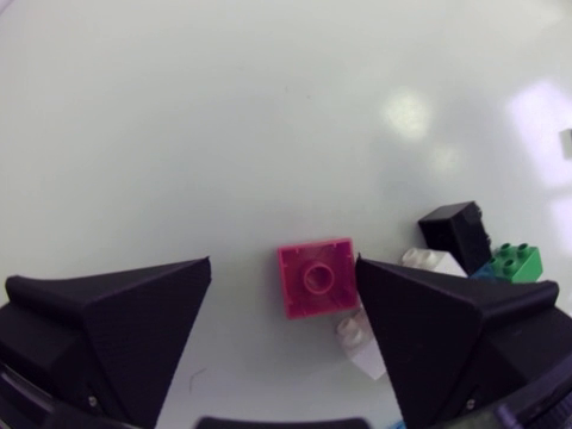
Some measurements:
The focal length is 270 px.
How far from the camera would you say the point at (510, 175) is?
around 14.0 cm
From the camera, how far is the point at (321, 199)?
around 13.5 cm
Based on this photo, what's the distance between the point at (510, 175) and the point at (132, 49)?
around 27.6 cm
please estimate depth for the point at (194, 125)
around 13.5 cm
If I'm looking through this camera, how far away is the point at (118, 288)?
around 5.8 cm
Next, the distance between the point at (58, 234) and the point at (378, 334).
around 18.8 cm
I want the one farther from the camera, the point at (132, 49) or the point at (378, 334).
the point at (132, 49)
Looking at this photo, what's the depth of the point at (58, 234)?
around 13.0 cm
